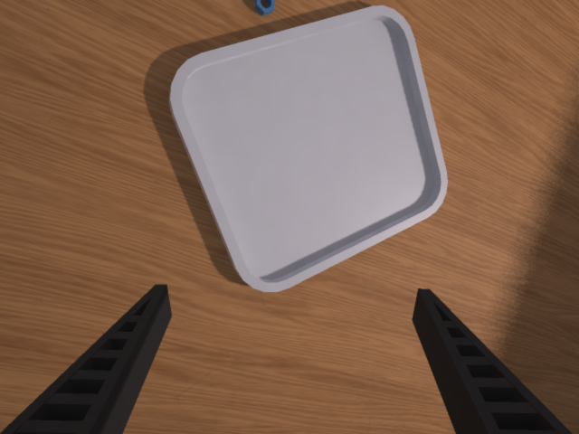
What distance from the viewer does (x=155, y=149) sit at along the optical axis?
258 millimetres

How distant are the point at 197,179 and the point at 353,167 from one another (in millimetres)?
125

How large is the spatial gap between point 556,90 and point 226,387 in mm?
428

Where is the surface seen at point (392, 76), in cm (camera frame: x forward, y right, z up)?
(31.6, 8.5, 11.6)

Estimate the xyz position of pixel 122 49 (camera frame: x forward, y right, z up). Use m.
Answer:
(0.244, -0.107, 0.107)

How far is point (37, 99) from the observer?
23.1 centimetres

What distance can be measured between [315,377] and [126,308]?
0.165 m

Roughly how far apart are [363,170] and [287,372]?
17.8 centimetres

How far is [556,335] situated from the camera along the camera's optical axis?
43.6 cm

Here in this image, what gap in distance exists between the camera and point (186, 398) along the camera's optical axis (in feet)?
0.934

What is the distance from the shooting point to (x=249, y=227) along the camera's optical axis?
0.935 feet

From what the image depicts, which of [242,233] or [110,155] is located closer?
[110,155]

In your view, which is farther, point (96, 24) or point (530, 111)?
point (530, 111)

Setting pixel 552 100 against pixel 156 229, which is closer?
pixel 156 229

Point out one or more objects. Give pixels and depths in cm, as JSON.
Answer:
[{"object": "nut", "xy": [262, 9], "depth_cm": 26.7}, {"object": "tray", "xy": [311, 143], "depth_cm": 29.6}]

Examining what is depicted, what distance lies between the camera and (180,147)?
0.866ft

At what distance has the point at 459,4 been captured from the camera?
0.337 metres

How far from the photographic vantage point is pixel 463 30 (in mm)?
341
